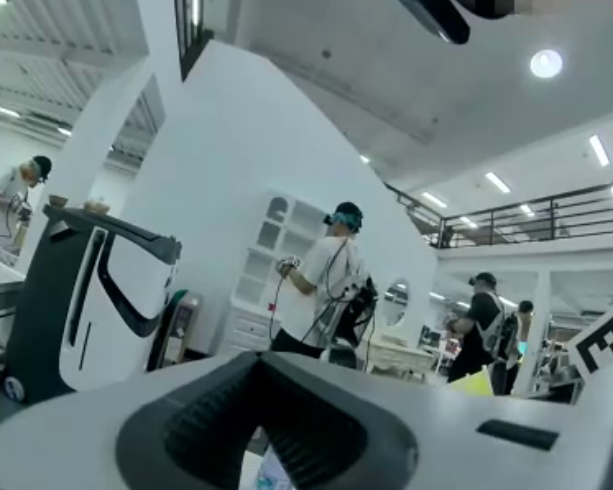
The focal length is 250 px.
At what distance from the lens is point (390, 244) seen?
3054 mm

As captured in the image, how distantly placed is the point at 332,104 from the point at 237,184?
4695mm

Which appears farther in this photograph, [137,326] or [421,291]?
[421,291]

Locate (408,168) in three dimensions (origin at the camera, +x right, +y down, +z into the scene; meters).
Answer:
(2.997, -2.161, 6.991)

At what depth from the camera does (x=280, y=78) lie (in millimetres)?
2664

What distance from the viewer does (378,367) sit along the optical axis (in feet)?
7.943

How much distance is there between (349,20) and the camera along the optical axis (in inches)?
143.87

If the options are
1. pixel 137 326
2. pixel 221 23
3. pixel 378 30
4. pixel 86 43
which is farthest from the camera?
pixel 378 30

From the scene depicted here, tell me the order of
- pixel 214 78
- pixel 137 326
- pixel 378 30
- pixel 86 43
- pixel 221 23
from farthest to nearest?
pixel 378 30 → pixel 221 23 → pixel 214 78 → pixel 86 43 → pixel 137 326

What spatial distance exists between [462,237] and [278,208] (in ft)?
17.365

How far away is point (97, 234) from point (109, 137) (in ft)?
3.080

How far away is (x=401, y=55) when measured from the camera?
13.682 ft

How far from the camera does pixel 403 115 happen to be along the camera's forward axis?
575.1 centimetres

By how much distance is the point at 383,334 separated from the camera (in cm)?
286.6

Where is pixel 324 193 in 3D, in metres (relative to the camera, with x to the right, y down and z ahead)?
(0.205, -0.563, 2.710)

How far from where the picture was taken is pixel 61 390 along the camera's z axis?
674 millimetres

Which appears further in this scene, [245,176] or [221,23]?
[221,23]

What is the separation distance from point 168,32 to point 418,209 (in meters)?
6.053

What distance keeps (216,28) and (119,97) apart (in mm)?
3466

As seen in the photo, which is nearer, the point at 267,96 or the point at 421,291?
the point at 267,96

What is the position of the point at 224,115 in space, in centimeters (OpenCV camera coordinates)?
(-84.3, -139.9, 236.8)

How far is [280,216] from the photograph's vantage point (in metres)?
2.341

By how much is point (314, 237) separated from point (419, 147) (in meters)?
5.462
